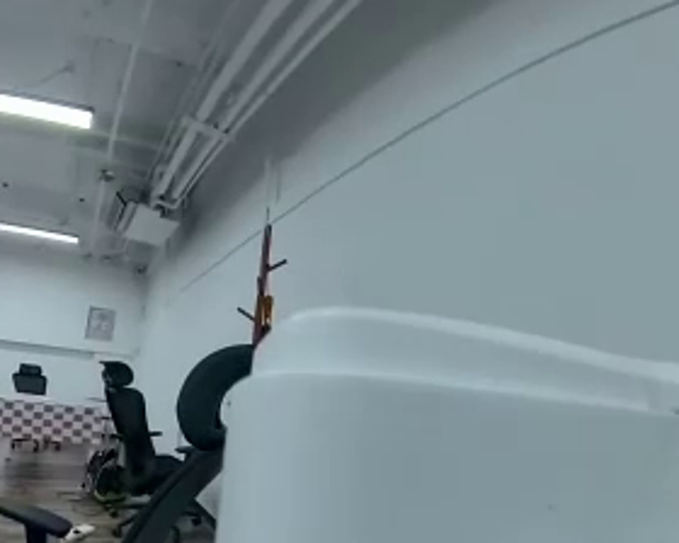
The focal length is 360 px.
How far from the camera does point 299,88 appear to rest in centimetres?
272.2

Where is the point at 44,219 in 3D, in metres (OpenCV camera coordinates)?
(-4.205, -1.040, 4.447)

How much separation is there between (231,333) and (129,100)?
8.246 ft

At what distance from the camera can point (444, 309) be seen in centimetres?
132.1

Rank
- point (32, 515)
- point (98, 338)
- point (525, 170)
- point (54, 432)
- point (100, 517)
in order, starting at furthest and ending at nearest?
point (98, 338) → point (54, 432) → point (100, 517) → point (525, 170) → point (32, 515)

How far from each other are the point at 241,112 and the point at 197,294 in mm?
1868

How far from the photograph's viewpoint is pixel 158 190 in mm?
3321

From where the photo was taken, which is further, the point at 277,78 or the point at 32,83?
the point at 32,83

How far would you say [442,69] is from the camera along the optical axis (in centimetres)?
163.1

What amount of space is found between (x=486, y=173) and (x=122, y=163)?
3.843m

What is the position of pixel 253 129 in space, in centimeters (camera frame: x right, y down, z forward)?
(-71.3, -128.9, 327.4)

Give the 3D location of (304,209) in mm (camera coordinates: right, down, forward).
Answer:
(-201, -372, 2254)

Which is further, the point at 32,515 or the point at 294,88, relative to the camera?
the point at 294,88

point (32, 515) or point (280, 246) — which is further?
point (280, 246)

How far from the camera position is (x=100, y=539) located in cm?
152.5

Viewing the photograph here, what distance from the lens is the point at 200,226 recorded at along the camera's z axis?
3.927 m

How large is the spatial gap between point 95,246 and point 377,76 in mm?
4451

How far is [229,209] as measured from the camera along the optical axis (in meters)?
3.304

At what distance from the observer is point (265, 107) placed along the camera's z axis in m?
3.168

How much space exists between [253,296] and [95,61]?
2516 mm

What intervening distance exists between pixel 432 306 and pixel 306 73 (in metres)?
2.107

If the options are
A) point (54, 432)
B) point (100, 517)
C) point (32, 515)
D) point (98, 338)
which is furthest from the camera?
point (98, 338)

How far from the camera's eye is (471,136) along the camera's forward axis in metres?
1.430
